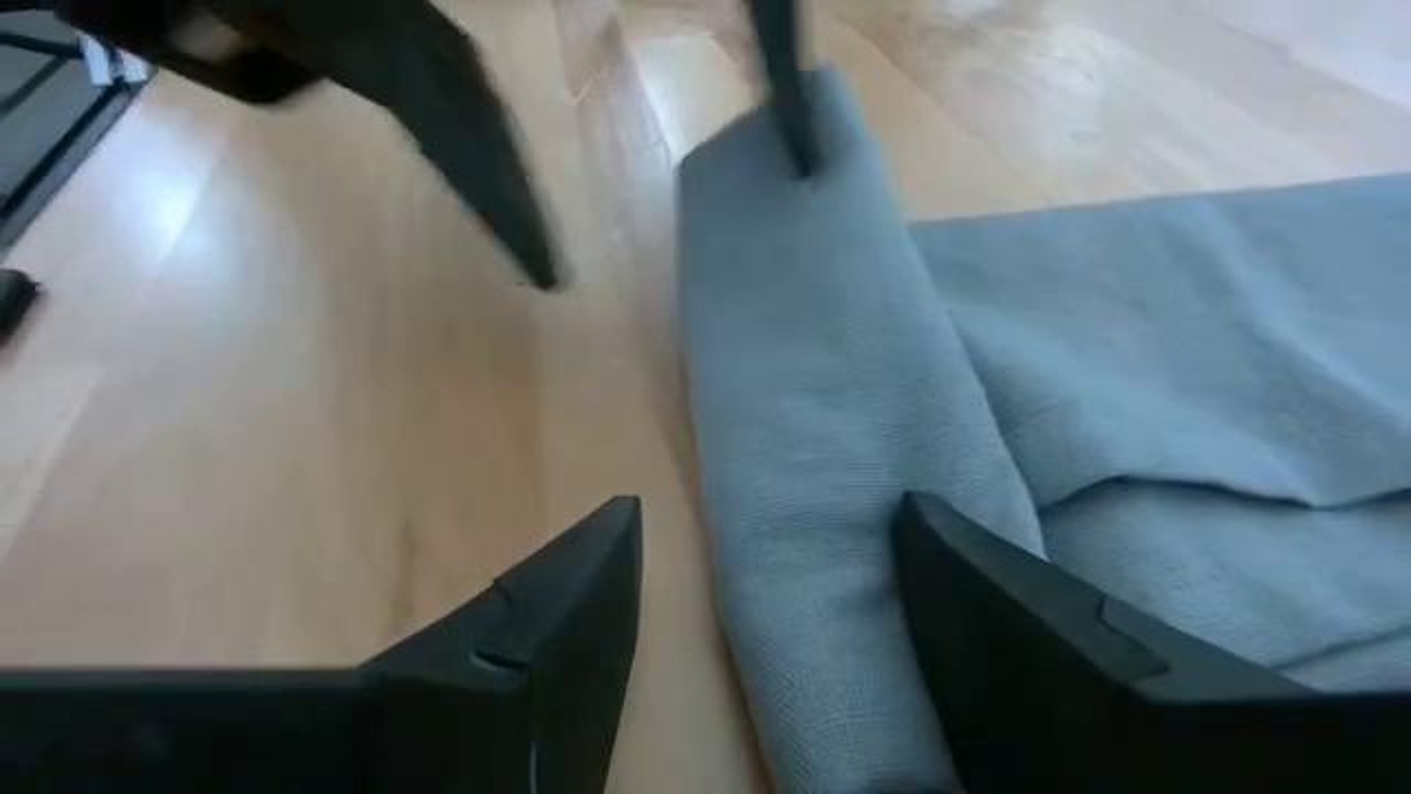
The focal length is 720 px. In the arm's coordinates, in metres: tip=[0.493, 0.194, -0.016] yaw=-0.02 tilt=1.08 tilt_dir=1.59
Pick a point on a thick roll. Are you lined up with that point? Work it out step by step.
Thick roll: at (805, 442)
Going straight down, the gripper lands at: (777, 522)
Offset right in the image ≈ 0.005 m
Offset up in the image ≈ 0.010 m
Image right, in the arm's axes = (cos(yaw), sin(yaw)) = (cos(-0.02), sin(-0.02)) = (1.000, -0.020)
Image up, in the arm's axes = (-sin(yaw), cos(yaw)) = (0.020, 1.000)
Move = offset right * image right + offset up * image up = 0.005 * (1.000, -0.020) + 0.010 * (0.020, 1.000) = (0.005, 0.010) m
New position = tip + move = (0.493, 0.194) + (0.005, 0.010) = (0.498, 0.204) m
Distance to move = sqrt(0.005^2 + 0.010^2) = 0.011 m
Lined up (within 0.02 m)? 0.011 < 0.02, so yes
